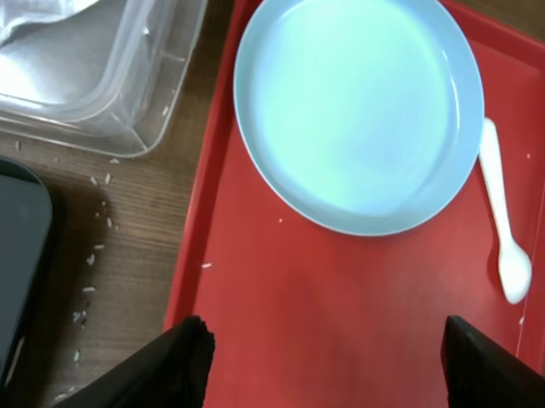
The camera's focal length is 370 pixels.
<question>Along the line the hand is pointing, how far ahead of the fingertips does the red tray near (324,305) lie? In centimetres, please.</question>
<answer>13.2</answer>
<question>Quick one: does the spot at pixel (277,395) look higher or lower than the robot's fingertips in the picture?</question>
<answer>lower</answer>
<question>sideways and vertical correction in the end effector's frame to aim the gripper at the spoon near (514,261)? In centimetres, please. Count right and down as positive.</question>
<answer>[15.5, 10.4]</answer>
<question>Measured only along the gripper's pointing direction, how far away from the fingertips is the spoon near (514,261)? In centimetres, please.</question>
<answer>18.1</answer>
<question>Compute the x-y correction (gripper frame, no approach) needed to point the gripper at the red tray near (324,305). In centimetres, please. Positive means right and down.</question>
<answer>[-0.1, 10.6]</answer>
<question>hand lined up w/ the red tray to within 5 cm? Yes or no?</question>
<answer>no</answer>
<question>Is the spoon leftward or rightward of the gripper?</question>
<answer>right</answer>
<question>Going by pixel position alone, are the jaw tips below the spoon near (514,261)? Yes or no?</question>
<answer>yes</answer>
